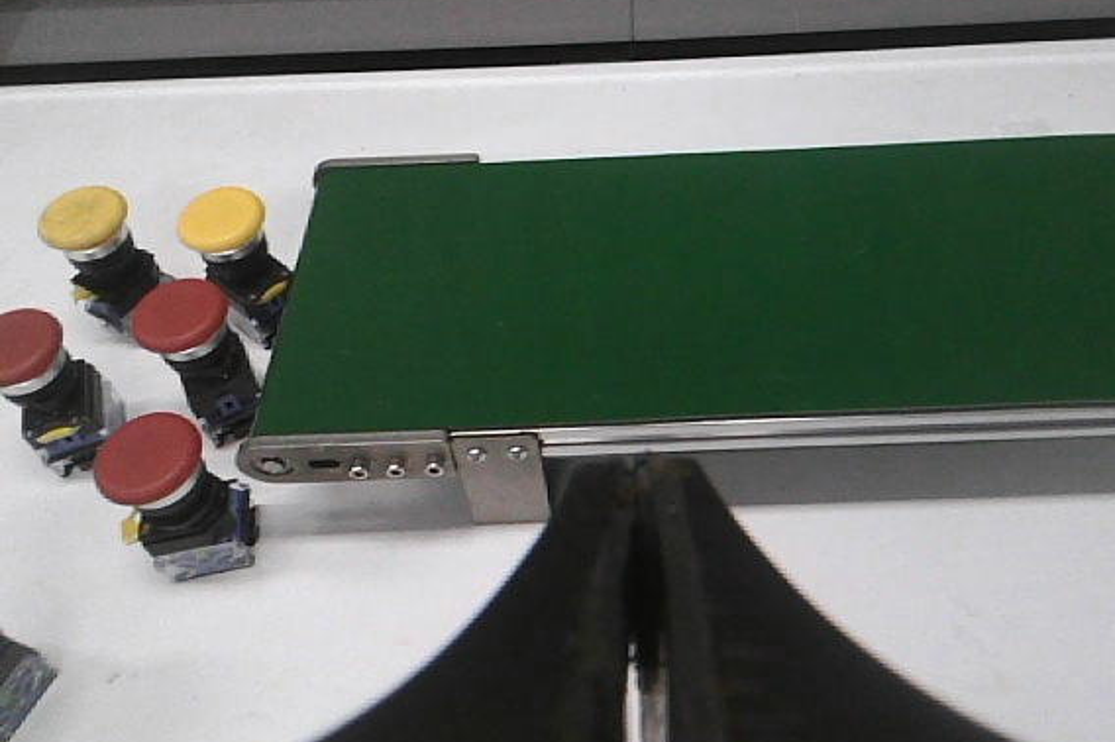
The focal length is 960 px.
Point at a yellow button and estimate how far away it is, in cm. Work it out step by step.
Pixel: (85, 218)
Endpoints: (40, 218), (124, 218)
Apparent span = 124 - 40 = 84 px
Actual span ~ 3.7 cm
Distance from the camera = focal length * actual span / apparent span = 960 * 3.7 / 84 = 42.3 cm
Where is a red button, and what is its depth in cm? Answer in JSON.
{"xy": [150, 456], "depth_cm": 35.7}
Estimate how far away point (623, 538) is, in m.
0.098
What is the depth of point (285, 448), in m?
0.362
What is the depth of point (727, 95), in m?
0.592
